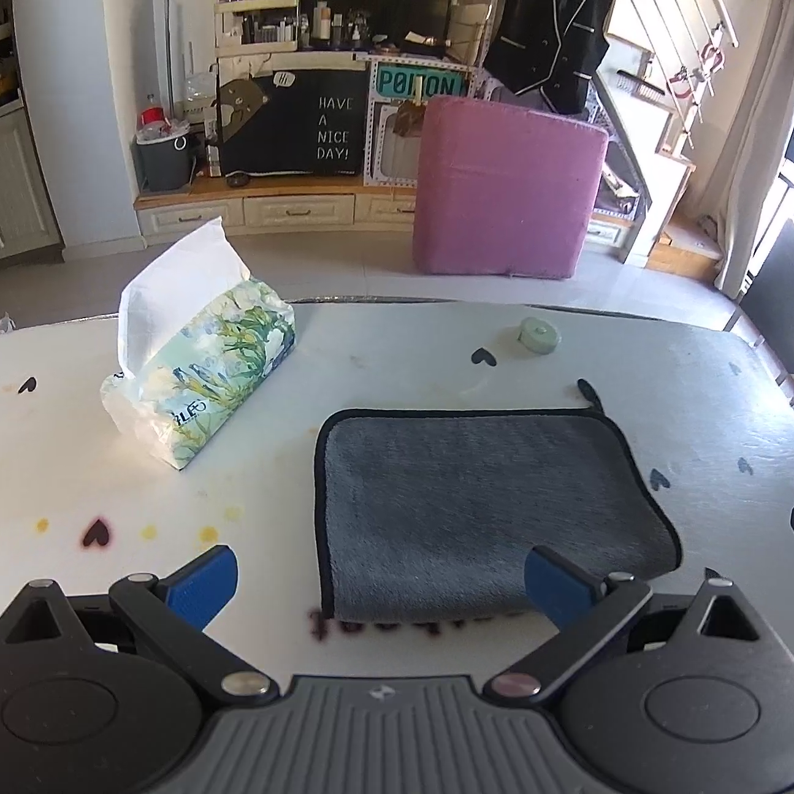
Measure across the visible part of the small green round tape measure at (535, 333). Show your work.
Actual span ≈ 4.9 cm
Endpoints: (520, 322), (555, 349)
Span in the image = sqrt((555 - 520)^2 + (349 - 322)^2) = 44 px
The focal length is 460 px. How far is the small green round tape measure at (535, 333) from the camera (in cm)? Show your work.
Distance from the camera = focal length * actual span / span in the image = 460 * 4.9 / 44 = 51.2 cm
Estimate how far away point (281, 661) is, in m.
0.285
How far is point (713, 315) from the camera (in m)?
1.952
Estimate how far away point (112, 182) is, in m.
1.480
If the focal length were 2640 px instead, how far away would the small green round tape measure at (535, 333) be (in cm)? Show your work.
Distance from the camera = focal length * actual span / span in the image = 2640 * 4.9 / 44 = 294.0 cm
